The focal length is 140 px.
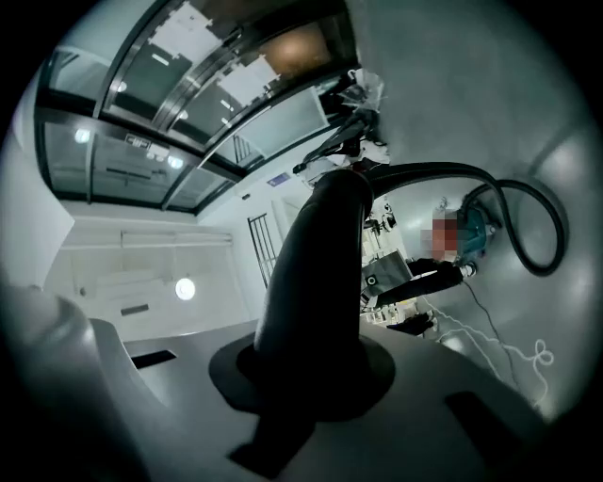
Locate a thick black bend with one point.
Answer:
(319, 264)

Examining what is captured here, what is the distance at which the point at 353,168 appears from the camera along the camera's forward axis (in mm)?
2751
